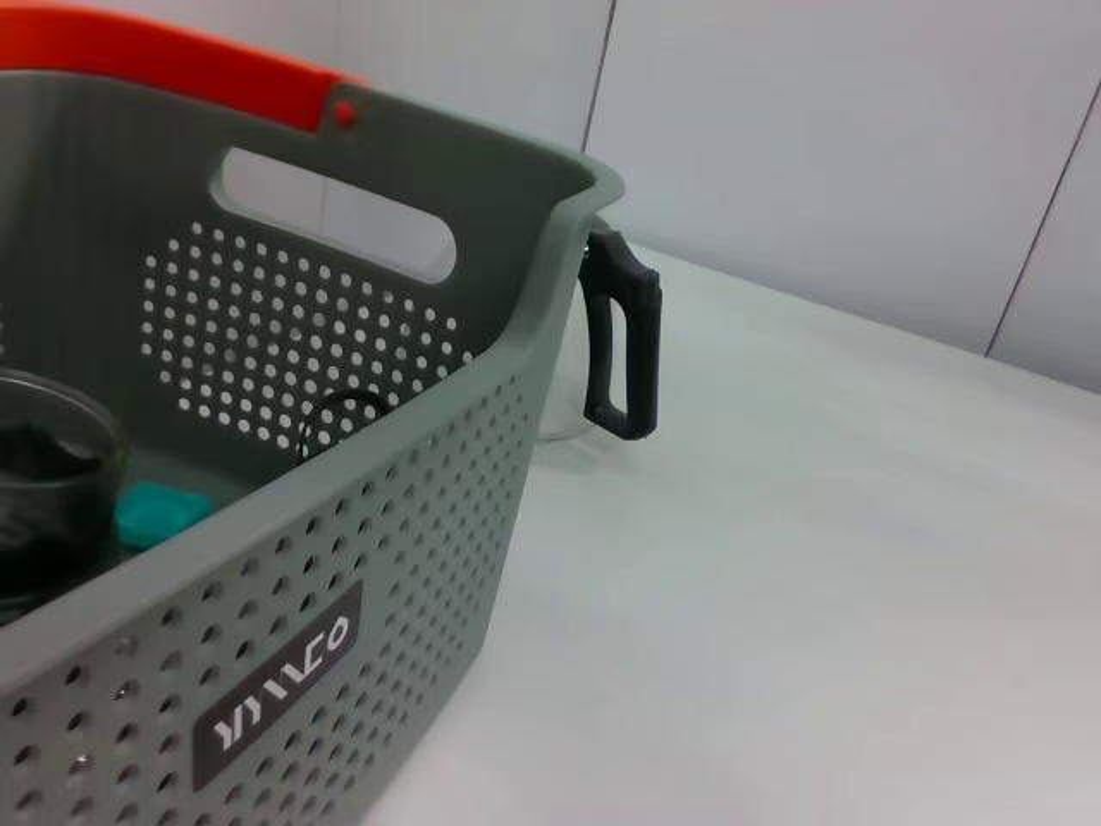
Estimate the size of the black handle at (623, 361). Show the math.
Real size ≈ 11.1 cm
Opposite edges: (618, 232), (626, 438)
Size in pixels = √((626 − 618)² + (438 − 232)²) = 206 px
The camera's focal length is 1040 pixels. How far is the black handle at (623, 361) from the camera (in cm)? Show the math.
Distance from the camera = focal length × real size / size in pixels = 1040 × 11.1 / 206 = 56.0 cm
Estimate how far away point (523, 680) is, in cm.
41.4
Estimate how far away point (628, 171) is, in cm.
96.6
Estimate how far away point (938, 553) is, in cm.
57.1
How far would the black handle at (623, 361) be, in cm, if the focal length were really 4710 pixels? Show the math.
Distance from the camera = focal length × real size / size in pixels = 4710 × 11.1 / 206 = 253.8 cm
